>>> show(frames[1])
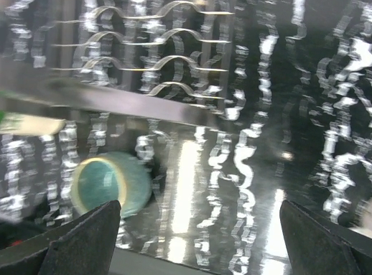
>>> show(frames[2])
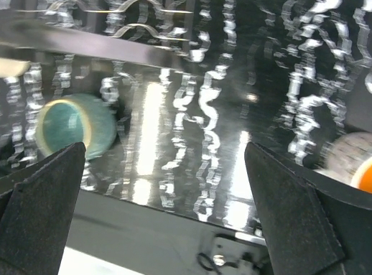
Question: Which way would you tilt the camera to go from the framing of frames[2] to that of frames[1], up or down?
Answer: Up

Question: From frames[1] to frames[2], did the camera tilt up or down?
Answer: Down

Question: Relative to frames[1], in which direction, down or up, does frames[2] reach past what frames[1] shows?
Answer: Down

